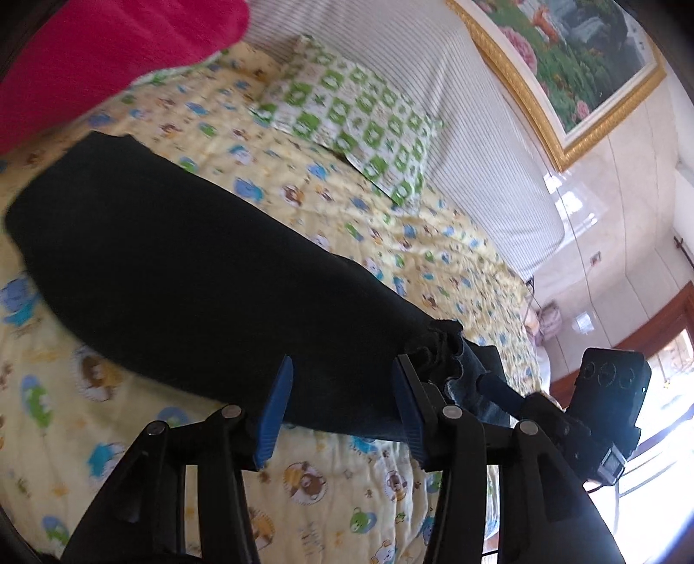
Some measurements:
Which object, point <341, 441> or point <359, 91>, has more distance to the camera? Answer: point <359, 91>
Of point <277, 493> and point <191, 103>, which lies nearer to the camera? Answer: point <277, 493>
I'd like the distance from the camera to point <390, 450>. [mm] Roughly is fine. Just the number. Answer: 207
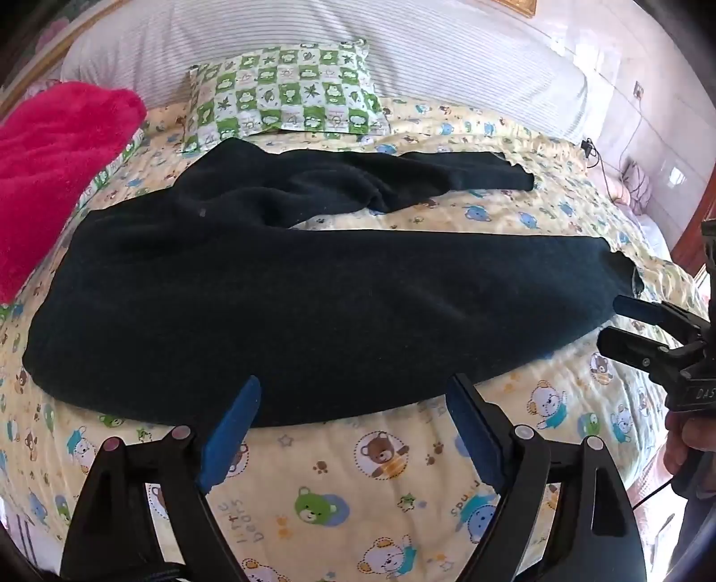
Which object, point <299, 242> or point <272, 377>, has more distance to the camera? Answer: point <299, 242>
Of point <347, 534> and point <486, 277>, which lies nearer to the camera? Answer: point <347, 534>
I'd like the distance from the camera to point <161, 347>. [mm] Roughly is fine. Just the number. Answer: 160
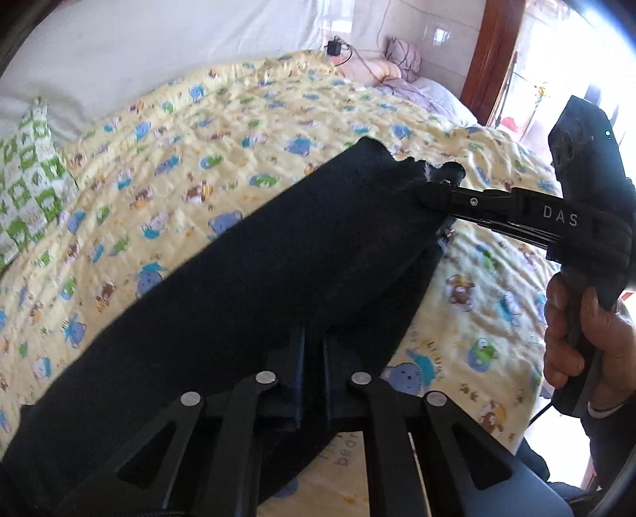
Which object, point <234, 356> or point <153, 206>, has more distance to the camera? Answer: point <153, 206>
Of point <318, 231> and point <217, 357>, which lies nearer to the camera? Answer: point <217, 357>
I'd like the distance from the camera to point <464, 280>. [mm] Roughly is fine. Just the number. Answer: 165
